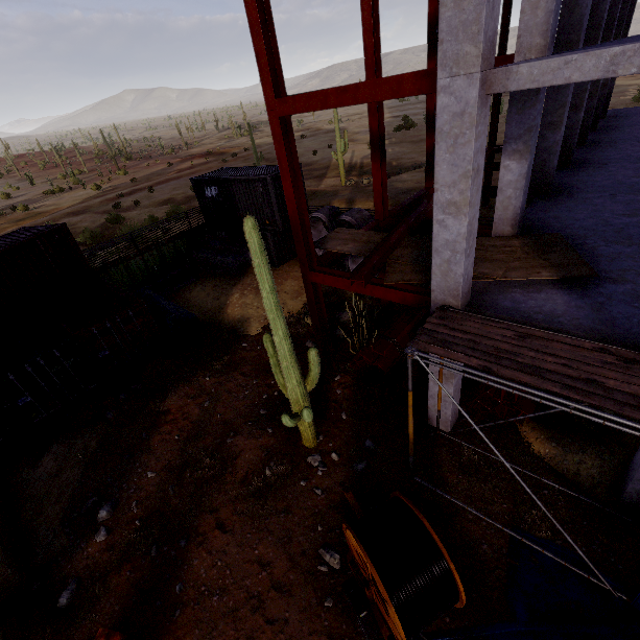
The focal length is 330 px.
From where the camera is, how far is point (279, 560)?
705 cm

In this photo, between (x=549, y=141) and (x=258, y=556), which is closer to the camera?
(x=258, y=556)

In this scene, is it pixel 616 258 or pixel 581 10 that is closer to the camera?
pixel 616 258

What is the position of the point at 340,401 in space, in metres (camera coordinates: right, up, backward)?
(0.65, -2.51, -10.33)

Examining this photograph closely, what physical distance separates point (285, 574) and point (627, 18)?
30225 millimetres

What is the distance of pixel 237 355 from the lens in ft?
43.2

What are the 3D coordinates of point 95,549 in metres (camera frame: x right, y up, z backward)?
(-5.22, -5.33, -7.81)

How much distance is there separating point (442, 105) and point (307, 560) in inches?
343

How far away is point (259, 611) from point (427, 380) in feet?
22.2

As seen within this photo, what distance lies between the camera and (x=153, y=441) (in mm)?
10250

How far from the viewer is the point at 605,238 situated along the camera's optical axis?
8.35m

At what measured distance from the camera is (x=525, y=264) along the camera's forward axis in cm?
756

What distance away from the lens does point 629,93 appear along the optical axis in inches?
2709

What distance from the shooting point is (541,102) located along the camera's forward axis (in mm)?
7552

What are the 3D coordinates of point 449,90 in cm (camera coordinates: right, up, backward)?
(190, 337, -487)

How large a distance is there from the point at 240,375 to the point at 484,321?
866 cm

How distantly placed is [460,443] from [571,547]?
274cm

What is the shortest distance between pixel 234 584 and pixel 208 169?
79047 millimetres

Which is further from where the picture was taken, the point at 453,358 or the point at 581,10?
the point at 581,10

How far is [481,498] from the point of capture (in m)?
7.41

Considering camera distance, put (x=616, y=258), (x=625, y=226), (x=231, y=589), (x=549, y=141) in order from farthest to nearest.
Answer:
1. (x=549, y=141)
2. (x=625, y=226)
3. (x=616, y=258)
4. (x=231, y=589)

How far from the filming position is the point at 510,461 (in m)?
7.98

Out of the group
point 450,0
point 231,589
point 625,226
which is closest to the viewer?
point 450,0
